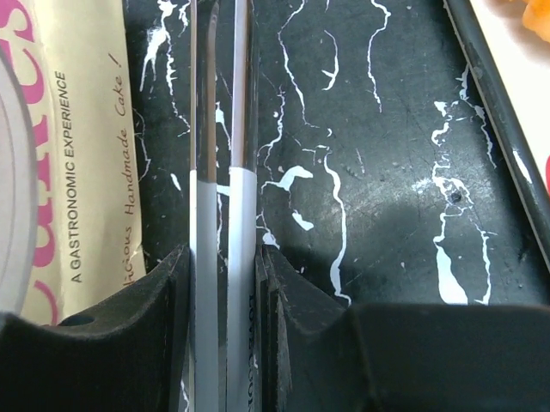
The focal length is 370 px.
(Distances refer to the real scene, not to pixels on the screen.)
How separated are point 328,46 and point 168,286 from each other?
0.127 m

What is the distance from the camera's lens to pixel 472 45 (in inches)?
5.42

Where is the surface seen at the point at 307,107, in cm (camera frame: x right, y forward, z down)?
(1.4, 17.1, -4.5)

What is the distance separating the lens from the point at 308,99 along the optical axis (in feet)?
0.562

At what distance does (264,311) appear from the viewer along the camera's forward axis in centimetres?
11.9

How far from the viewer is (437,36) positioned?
0.157 m

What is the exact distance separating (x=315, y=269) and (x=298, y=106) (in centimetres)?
7.4

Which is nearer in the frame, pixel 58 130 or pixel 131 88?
pixel 58 130

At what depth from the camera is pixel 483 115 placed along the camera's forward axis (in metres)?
0.151

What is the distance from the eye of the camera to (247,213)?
13.3cm

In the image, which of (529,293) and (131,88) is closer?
(529,293)

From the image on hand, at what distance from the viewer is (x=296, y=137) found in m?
0.172

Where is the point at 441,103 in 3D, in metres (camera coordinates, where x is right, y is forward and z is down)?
(0.067, 0.155, -0.041)

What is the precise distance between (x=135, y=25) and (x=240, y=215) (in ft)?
0.466

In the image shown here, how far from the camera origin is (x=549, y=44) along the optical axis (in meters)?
0.140

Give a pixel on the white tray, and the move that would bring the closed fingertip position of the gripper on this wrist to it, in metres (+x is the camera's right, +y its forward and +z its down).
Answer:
[520,95], offset (0.107, -0.009, -0.058)

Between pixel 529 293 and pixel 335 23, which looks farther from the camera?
pixel 335 23

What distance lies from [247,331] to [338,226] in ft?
0.209
